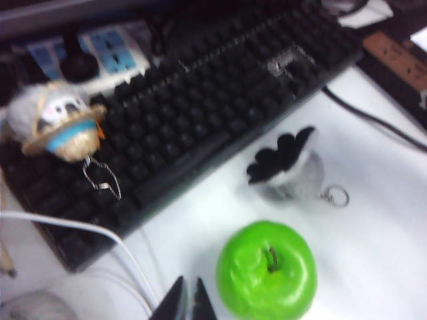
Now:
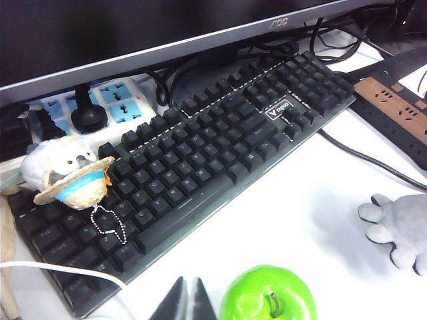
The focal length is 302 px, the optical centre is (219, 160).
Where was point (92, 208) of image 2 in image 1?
[84, 161]
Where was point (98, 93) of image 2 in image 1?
[89, 41]
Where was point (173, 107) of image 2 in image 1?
[169, 58]
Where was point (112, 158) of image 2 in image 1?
[104, 109]
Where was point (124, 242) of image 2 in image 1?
[119, 197]
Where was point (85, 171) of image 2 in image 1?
[75, 120]
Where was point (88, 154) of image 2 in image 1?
[78, 103]
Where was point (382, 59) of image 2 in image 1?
[392, 15]
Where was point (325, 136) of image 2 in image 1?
[331, 95]
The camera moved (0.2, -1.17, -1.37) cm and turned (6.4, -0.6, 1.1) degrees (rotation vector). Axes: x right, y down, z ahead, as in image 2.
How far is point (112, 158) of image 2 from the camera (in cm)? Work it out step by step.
In image 1: (104, 109)
Lens distortion: small
Corrected for the turn = (104, 109) rotated by (-6.4, 0.6, -1.1) degrees = (108, 145)
Parallax in y = 145 - 158 = -13 px
Pixels from centre = 145 - 160 = -15 px
Depth = (focal length * move down - pixels from centre * move ahead) / parallax = (302 * (-1.17) - (-15) * (-1.37)) / (-13) = (-353.34 - 20.55) / (-13) = -373.89 / (-13) = 28.8 cm
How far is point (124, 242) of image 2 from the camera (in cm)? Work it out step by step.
In image 1: (119, 197)
Lens distortion: small
Corrected for the turn = (119, 197) rotated by (-6.4, 0.6, -1.1) degrees = (122, 234)
Parallax in y = 234 - 242 = -8 px, too small to triangulate
Depth by eye ~ 28.4 cm
